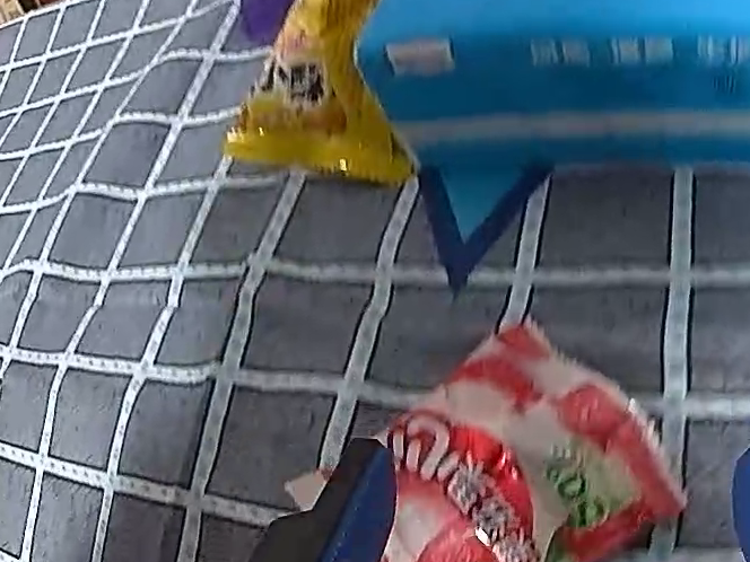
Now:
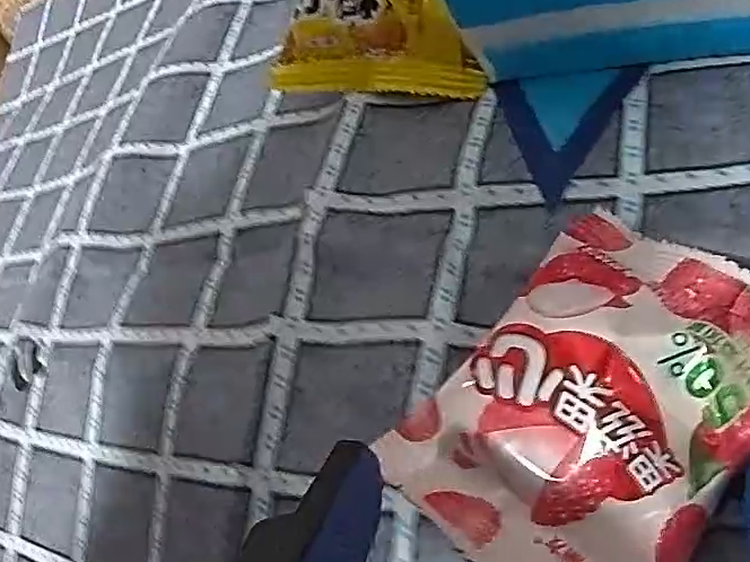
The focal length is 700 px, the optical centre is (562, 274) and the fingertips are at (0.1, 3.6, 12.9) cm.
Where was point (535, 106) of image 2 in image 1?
[451, 196]
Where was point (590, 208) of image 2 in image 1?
[487, 293]
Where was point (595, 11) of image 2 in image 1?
[509, 118]
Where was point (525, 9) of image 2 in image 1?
[447, 112]
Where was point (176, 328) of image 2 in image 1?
[127, 361]
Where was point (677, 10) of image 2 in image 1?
[581, 122]
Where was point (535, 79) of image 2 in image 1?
[453, 170]
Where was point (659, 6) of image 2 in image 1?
[565, 117]
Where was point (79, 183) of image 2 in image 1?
[42, 211]
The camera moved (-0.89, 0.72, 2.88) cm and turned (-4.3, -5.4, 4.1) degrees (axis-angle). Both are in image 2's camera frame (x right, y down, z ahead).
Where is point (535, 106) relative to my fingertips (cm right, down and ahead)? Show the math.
In image 1: (451, 196)
Lens distortion: too large to triangulate
Depth: about 18.1 cm
Right of the camera = (x - centre x) * depth / focal length = (535 - 562) * 18.1 / 700 = -0.7 cm
Down from the camera = (y - centre y) * depth / focal length = (106 - 274) * 18.1 / 700 = -4.3 cm
From the fingertips = (right, down, depth) - fingertips = (-0.7, -4.3, 18.1) - (0.1, 3.6, 12.9) = (-0.8, -7.9, 5.2) cm
If I closed now, would that point be between the fingertips? no
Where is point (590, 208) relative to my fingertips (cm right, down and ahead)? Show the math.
In image 1: (487, 293)
Lens distortion: small
Corrected for the turn = (487, 293) rotated by (4.3, 5.4, -4.1) degrees = (553, 243)
Shift in x = 553 - 590 = -37 px
Pixels from centre = 553 - 562 = -9 px
Depth = (focal length * move right - pixels from centre * move ahead) / shift = (700 * (-0.89) - (-9) * 2.88) / (-37) = (-623 - (-25.92)) / (-37) = -597.08 / (-37) = 16.1 cm
Right of the camera = (x - centre x) * depth / focal length = (590 - 562) * 16.1 / 700 = 0.6 cm
Down from the camera = (y - centre y) * depth / focal length = (208 - 274) * 16.1 / 700 = -1.5 cm
From the fingertips = (right, down, depth) - fingertips = (0.6, -1.5, 16.1) - (0.1, 3.6, 12.9) = (0.5, -5.1, 3.2) cm
If I closed now, would that point be between the fingertips? no
